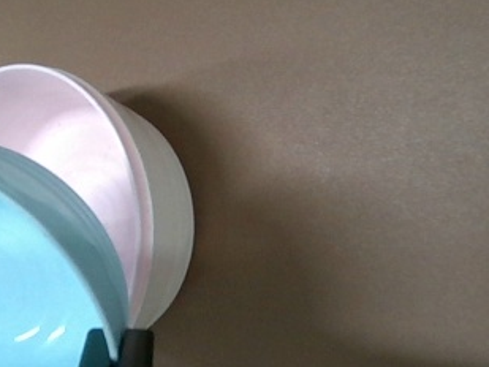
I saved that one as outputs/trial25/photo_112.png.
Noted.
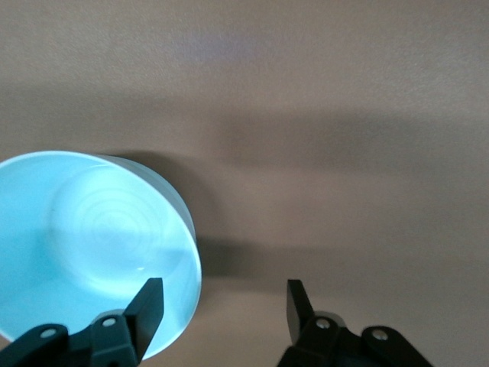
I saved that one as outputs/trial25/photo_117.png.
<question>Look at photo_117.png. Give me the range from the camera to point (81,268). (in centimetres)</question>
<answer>18.2</answer>
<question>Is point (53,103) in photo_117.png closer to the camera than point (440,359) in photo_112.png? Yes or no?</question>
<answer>yes</answer>
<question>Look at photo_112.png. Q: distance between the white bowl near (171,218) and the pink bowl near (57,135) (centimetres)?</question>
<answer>6.7</answer>
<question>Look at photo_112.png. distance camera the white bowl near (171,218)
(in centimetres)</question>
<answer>22.4</answer>
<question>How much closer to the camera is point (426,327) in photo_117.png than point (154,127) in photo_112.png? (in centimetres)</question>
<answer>5.1</answer>
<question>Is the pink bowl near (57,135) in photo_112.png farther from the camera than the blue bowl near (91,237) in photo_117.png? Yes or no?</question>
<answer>yes</answer>
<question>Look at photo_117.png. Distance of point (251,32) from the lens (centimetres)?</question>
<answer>14.9</answer>
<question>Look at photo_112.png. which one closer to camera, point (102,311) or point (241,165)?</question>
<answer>point (102,311)</answer>
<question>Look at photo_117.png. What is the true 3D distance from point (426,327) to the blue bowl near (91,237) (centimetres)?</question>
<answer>22.1</answer>
